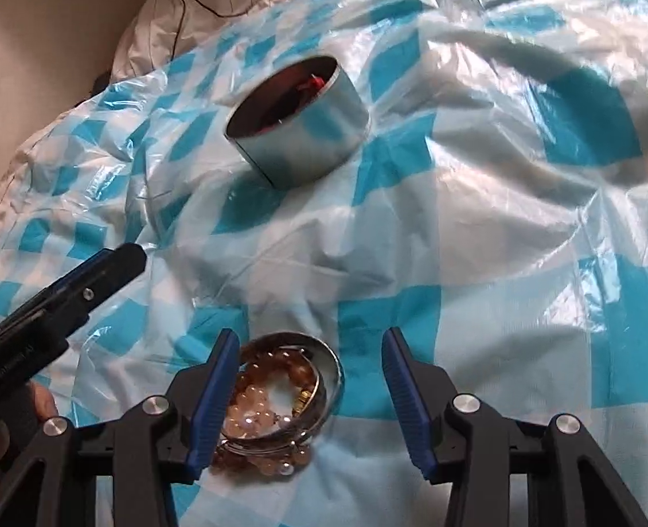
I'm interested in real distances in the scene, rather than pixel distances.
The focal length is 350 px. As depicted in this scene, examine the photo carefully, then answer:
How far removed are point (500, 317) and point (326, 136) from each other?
157 mm

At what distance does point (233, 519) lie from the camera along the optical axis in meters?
0.13

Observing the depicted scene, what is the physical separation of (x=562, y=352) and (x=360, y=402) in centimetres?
8.3

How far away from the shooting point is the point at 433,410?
7.8 cm

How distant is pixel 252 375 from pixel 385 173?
0.13 m

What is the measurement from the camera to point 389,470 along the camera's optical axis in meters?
0.11

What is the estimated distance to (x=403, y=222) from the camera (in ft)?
0.53

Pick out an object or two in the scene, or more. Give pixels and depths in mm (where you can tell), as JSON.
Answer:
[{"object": "amber bead bracelets", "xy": [272, 406]}, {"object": "checkered plastic sheet", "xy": [568, 269], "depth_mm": 109}]

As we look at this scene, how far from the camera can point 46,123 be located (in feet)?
2.13

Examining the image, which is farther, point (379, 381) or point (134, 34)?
point (134, 34)

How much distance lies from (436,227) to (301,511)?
13.4 centimetres

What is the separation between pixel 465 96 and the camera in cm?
17.0

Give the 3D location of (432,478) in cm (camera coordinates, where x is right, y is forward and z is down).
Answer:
(2.4, 6.5, 4.8)

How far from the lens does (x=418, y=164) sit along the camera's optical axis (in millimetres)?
166

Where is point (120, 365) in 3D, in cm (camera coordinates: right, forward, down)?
(-14.5, 21.5, 7.4)

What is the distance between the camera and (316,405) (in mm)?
145

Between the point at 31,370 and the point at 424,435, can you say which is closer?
the point at 424,435

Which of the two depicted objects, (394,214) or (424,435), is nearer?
(424,435)
